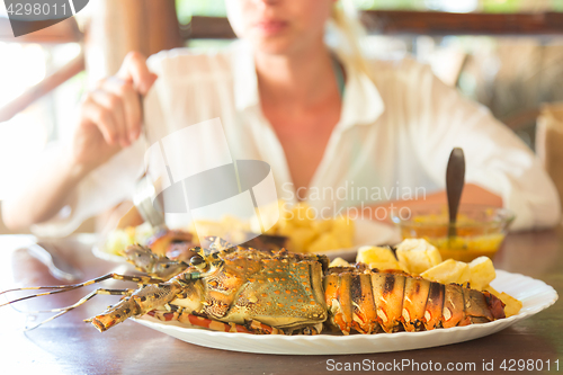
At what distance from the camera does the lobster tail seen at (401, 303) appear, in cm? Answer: About 61.1cm.
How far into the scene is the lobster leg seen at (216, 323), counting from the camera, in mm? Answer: It's 622mm away.
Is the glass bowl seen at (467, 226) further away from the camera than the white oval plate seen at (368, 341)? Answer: yes
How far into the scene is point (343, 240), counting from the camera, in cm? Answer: Roughly 97.3cm from the viewpoint.
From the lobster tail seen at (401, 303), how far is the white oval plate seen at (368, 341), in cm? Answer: Roughly 5.3cm.
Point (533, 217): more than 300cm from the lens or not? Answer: no
